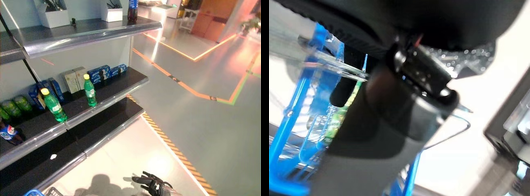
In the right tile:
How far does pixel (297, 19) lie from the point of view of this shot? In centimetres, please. 39.3 centimetres
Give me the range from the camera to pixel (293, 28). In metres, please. 0.395 metres
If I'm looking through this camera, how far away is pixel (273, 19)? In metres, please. 0.375 metres
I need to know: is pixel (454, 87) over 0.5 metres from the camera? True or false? True
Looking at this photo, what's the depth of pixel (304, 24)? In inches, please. 15.8 inches
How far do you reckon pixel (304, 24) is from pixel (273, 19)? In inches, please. 3.6 inches
